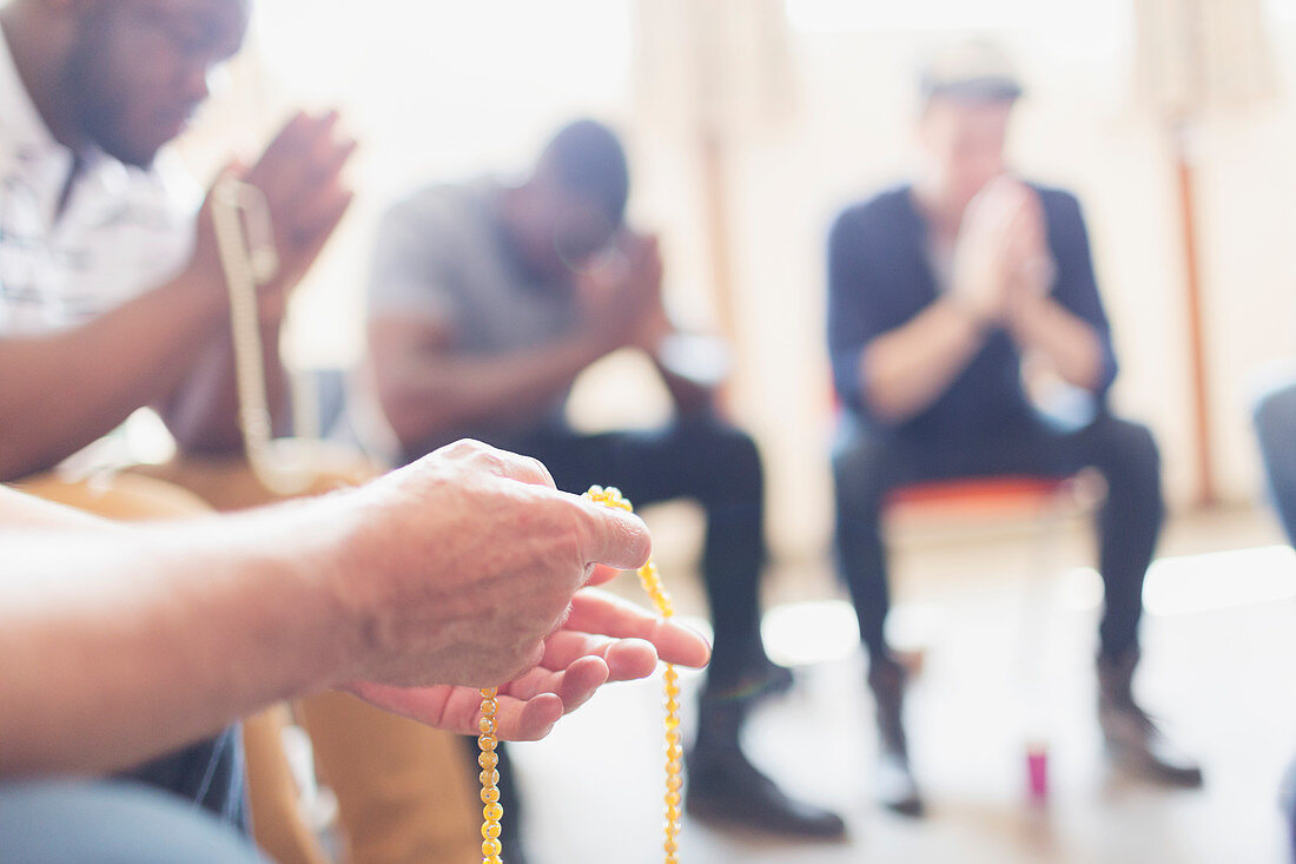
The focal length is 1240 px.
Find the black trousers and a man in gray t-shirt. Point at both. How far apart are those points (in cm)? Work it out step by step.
Black trousers: at (1002, 459), depth ~ 220.8 cm
Man in gray t-shirt: at (520, 364), depth ~ 199.7 cm
Offset across the image ~ 85.2 cm
Depth offset = 220.8 - 199.7 = 21.1 cm
Distance = sqrt(offset across the image**2 + depth offset**2) = sqrt(85.2**2 + 21.1**2) = 87.8 cm
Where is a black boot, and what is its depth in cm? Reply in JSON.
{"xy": [893, 739], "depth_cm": 200.2}
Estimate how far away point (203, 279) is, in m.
1.397
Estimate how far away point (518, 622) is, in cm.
90.7
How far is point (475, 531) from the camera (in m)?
0.879
